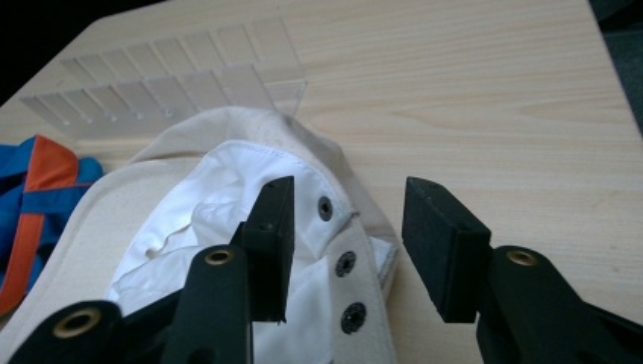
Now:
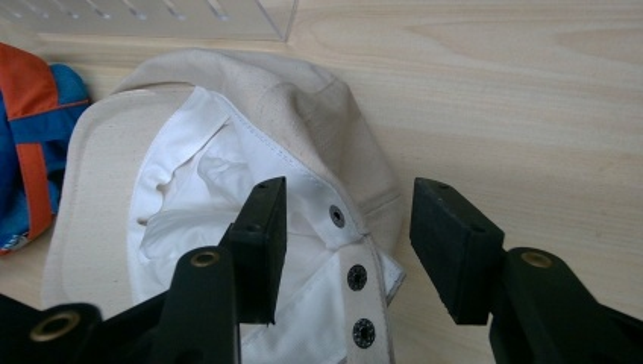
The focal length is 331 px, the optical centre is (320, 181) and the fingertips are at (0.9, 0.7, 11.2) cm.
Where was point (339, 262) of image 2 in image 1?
[327, 260]
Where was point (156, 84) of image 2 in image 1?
[169, 155]
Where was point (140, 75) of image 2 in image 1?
[156, 145]
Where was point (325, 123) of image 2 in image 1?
[318, 147]
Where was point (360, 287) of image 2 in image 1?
[348, 271]
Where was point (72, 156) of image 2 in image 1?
[70, 226]
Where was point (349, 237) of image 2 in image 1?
[336, 224]
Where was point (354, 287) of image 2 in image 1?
[342, 274]
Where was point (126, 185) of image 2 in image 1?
[115, 255]
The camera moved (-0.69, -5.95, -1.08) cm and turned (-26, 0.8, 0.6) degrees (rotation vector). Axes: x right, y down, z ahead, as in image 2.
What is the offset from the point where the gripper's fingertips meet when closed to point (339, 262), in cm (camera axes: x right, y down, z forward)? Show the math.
Match in image 1: (327, 260)
Lens distortion: small
Without the rotation = (327, 260) rotated by (26, -0.8, -0.6) degrees = (322, 107)
Disparity in y = 107 - 262 = -155 px
Pixels from centre = 107 - 181 = -74 px
Depth = (focal length * move down - pixels from centre * move ahead) / disparity = (331 * (-5.95) - (-74) * (-1.08)) / (-155) = (-1969.45 - 79.92) / (-155) = -2049.37 / (-155) = 13.2 cm
Right of the camera = (x - centre x) * depth / focal length = (339 - 320) * 13.2 / 331 = 0.8 cm
Down from the camera = (y - centre y) * depth / focal length = (262 - 181) * 13.2 / 331 = 3.2 cm
Offset = (right, down, depth) - fingertips = (0.8, 3.2, 13.2) - (0.9, 0.7, 11.2) = (-0.1, 2.5, 2.0) cm
Between the fingers? no
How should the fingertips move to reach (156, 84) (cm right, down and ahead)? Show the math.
Match in image 1: (169, 155)
Lens distortion: small
Without the rotation = (169, 155) rotated by (26, -0.8, -0.6) degrees = (138, -13)
Disparity in y = -13 - 84 = -97 px
Pixels from centre = -13 - 181 = -194 px
Depth = (focal length * move down - pixels from centre * move ahead) / disparity = (331 * (-5.95) - (-194) * (-1.08)) / (-97) = (-1969.45 - 209.52) / (-97) = -2178.97 / (-97) = 22.5 cm
Right of the camera = (x - centre x) * depth / focal length = (156 - 320) * 22.5 / 331 = -11.1 cm
Down from the camera = (y - centre y) * depth / focal length = (84 - 181) * 22.5 / 331 = -6.6 cm
Offset = (right, down, depth) - fingertips = (-11.1, -6.6, 22.5) - (0.9, 0.7, 11.2) = (-12.0, -7.3, 11.3) cm
Between the fingers? no
